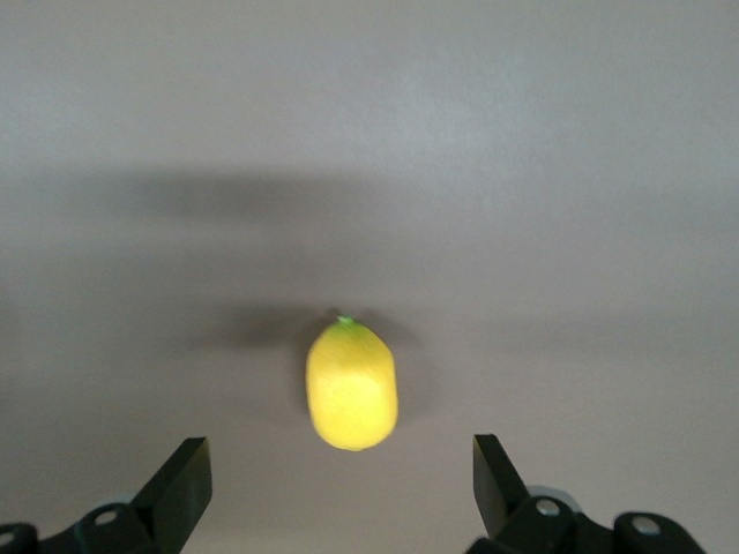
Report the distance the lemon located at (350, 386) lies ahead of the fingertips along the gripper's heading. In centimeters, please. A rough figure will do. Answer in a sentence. Only counting the approach direction, the lemon located at (350, 386) is forward of the fingertip plane by 10 centimeters.
